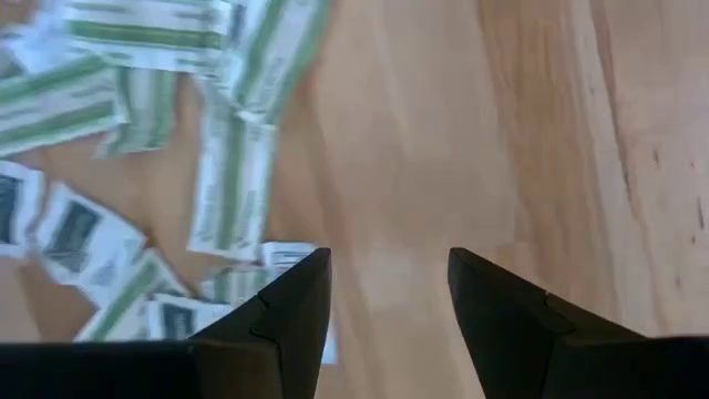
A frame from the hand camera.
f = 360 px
1. Pulling the green-striped strip at pixel column 195, row 39 to centre it in the picture: is the leading edge its right or left side?
Right.
2. Pulling the green-striped strip at pixel column 195, row 39 toward the side edge of the photo it's farthest from: left or right?
Right.
